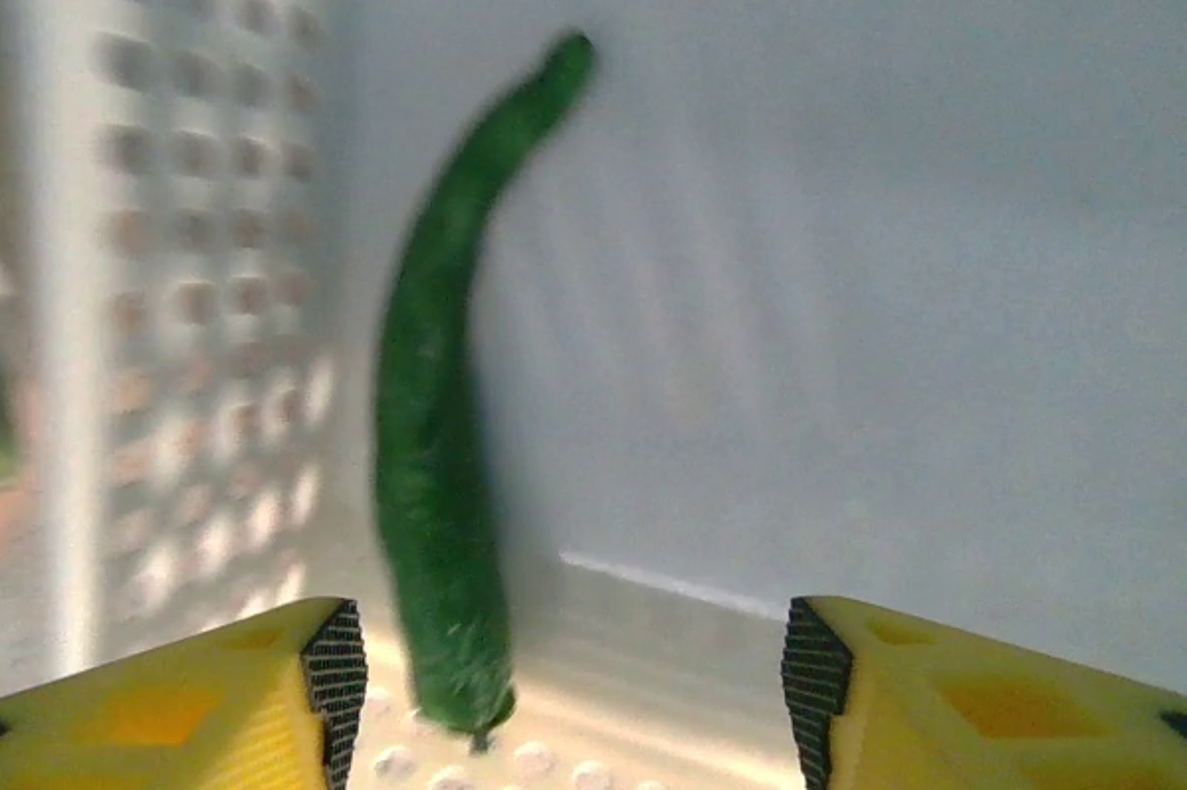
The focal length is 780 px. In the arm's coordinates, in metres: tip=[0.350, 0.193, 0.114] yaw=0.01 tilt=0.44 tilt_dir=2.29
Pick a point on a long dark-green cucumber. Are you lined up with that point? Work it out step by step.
Long dark-green cucumber: pixel (440, 442)
Spot straight below the gripper: (690, 448)
Offset right in the picture: about -0.055 m
Offset up in the picture: about 0.003 m
Picture right, in the arm's axes = (cos(yaw), sin(yaw)) = (cos(0.01), sin(0.01)) = (1.000, 0.010)
Picture up, in the arm's axes = (-sin(yaw), cos(yaw)) = (-0.010, 1.000)
Move = offset right * picture right + offset up * picture up = -0.055 * (1.000, 0.010) + 0.003 * (-0.010, 1.000) = (-0.055, 0.002) m
Goal = tip + move = (0.350, 0.193) + (-0.055, 0.002) = (0.295, 0.195) m
Distance to move = sqrt((-0.055)^2 + 0.002^2) = 0.055 m
Lined up (within 0.02 m)? 0.055 >= 0.02, so no
